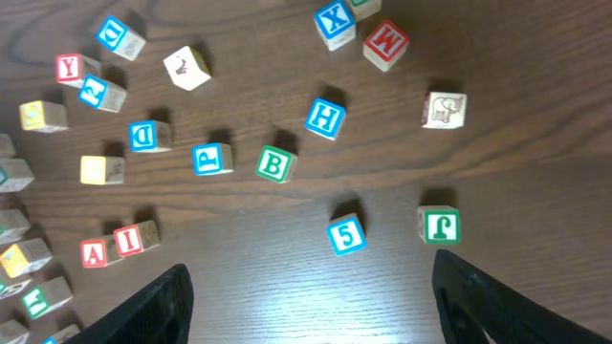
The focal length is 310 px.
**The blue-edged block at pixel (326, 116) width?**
3.2 cm.

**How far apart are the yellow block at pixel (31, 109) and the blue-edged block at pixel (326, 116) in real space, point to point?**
33.6 cm.

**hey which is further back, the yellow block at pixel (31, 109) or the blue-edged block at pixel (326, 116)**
The yellow block.

